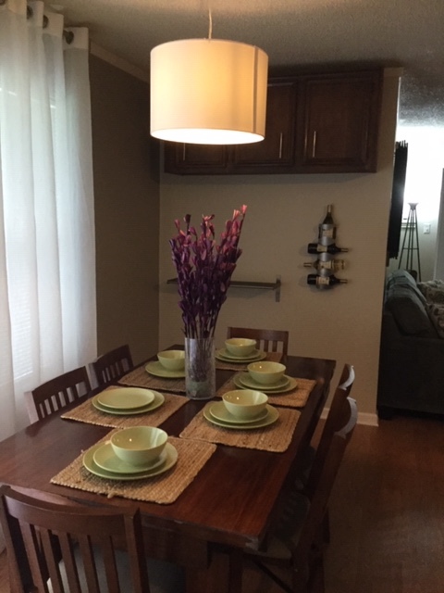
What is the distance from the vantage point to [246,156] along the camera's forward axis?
3480 mm

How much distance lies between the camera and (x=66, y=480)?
1351mm

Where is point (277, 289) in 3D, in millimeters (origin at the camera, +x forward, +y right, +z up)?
(3811, 417, 53)

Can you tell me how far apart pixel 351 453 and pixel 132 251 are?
203 centimetres

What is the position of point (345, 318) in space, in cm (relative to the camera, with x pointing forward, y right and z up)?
(367, 90, -16)

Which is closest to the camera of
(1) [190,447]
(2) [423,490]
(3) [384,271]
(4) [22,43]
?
(1) [190,447]

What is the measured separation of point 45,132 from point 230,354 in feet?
4.69

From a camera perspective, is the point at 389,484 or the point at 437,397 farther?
the point at 437,397

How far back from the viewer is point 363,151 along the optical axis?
3.23 m

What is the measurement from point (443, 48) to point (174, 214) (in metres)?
2.13

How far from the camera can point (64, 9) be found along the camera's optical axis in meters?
2.48

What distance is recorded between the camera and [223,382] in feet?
7.20

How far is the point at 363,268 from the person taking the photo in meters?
3.58

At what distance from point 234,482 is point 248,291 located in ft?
8.48

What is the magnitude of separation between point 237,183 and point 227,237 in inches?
83.7

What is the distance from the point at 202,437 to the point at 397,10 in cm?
216

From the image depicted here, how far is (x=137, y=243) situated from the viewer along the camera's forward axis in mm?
3668

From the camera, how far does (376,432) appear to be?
3.57 meters

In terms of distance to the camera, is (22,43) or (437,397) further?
(437,397)

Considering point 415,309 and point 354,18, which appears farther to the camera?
point 415,309

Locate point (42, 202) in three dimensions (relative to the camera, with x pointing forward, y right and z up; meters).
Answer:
(2.50, -0.90, 0.47)

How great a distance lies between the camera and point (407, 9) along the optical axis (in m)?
2.38

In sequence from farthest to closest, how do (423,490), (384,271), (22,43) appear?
(384,271)
(423,490)
(22,43)
